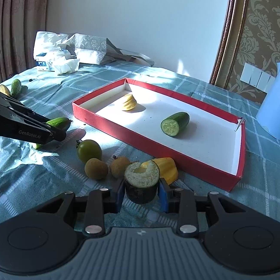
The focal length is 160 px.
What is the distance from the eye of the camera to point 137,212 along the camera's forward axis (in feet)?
0.576

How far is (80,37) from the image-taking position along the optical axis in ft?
1.793

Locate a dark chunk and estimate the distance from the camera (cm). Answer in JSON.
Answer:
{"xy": [142, 181], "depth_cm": 12.9}

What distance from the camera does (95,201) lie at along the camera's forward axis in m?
0.079

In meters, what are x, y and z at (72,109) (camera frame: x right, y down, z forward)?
(-0.147, -0.065, 0.323)

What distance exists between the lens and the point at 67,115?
1.005 ft

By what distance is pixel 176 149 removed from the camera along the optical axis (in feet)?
0.869

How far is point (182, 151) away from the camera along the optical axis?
262 millimetres

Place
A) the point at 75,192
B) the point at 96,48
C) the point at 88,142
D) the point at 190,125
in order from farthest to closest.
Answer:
1. the point at 96,48
2. the point at 190,125
3. the point at 88,142
4. the point at 75,192

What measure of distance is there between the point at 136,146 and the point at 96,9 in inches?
37.21

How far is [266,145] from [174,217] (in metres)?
0.325

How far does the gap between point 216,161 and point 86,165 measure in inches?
8.07

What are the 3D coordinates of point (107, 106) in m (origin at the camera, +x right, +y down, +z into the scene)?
(-0.071, -0.073, 0.344)

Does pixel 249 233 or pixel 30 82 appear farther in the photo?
pixel 30 82

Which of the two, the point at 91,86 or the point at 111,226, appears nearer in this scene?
the point at 111,226

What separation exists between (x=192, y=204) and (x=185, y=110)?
1.043 ft

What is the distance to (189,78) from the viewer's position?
584mm

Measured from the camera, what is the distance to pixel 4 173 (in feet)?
0.575
